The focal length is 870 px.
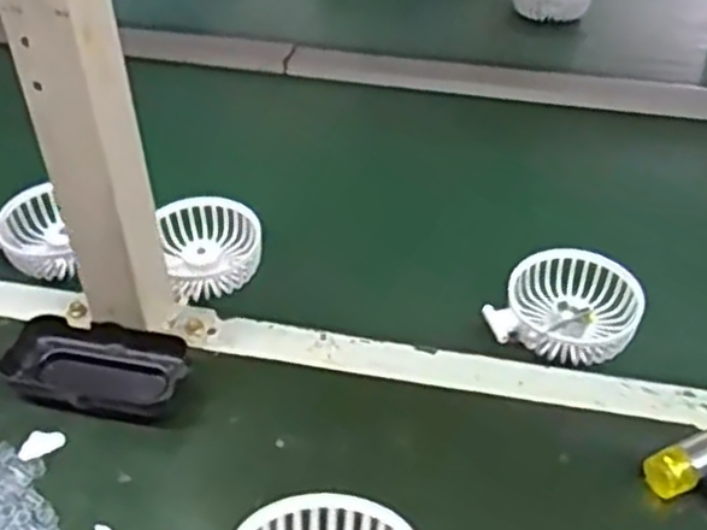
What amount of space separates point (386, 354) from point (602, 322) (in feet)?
0.482

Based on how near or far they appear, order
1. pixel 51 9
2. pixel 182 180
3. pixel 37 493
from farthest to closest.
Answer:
1. pixel 182 180
2. pixel 37 493
3. pixel 51 9

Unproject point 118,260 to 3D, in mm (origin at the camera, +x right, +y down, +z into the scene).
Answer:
(-142, -3, 528)

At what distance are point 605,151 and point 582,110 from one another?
0.053 m

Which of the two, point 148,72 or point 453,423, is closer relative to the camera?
point 453,423

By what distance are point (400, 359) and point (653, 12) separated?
746 mm

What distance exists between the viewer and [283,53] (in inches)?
34.33

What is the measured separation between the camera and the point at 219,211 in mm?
666

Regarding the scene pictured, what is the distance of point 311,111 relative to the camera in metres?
0.852

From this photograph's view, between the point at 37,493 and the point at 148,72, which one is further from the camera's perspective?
the point at 148,72

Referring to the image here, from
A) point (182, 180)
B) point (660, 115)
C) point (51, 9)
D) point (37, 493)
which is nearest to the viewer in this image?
point (51, 9)

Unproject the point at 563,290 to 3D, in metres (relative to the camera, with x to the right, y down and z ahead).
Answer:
(0.146, 0.018, 0.600)

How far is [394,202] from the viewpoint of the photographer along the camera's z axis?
31.73 inches

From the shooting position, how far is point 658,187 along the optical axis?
810 millimetres

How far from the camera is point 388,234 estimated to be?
784 millimetres

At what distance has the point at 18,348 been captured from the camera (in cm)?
53.7

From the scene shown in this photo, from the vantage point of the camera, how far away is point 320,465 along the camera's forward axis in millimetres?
493

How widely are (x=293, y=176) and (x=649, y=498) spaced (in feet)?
1.474

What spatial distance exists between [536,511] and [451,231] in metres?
0.355

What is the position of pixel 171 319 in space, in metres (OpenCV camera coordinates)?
(-0.122, 0.037, 0.582)

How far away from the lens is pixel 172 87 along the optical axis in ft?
2.682

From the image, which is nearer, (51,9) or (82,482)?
(51,9)

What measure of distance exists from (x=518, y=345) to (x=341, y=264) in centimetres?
21.2
